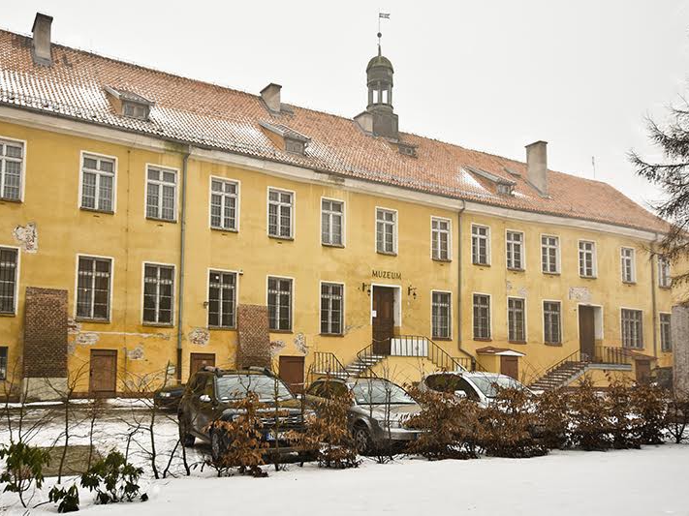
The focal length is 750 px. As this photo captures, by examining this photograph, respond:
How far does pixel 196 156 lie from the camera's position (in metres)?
24.4

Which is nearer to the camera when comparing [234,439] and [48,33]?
[234,439]

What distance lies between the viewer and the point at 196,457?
12.9m

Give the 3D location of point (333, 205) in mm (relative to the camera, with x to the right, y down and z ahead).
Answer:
(-397, -1942, 27810)

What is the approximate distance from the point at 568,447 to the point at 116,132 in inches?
627

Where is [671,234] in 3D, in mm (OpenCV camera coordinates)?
(8168, -582, 18841)

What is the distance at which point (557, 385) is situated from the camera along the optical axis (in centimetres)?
3013

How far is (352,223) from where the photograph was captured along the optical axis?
27.9m

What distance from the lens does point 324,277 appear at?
1062 inches

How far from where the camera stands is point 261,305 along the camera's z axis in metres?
25.2

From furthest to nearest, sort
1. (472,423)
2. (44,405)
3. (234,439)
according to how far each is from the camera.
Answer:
(44,405) > (472,423) > (234,439)

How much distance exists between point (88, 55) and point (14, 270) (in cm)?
988

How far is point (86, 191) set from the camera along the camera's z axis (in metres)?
22.6

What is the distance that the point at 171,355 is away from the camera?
908 inches

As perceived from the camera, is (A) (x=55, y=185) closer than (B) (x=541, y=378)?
Yes

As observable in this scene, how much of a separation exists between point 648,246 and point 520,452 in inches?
1025

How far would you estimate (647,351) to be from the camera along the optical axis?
116ft

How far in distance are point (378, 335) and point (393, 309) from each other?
1.28 metres

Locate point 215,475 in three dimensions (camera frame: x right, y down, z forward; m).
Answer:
(-1.86, 3.14, 10.77)

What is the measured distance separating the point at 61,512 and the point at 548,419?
29.6 feet

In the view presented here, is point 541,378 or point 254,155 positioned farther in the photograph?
point 541,378

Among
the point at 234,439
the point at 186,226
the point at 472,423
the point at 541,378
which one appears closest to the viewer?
the point at 234,439

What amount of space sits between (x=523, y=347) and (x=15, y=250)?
20416mm
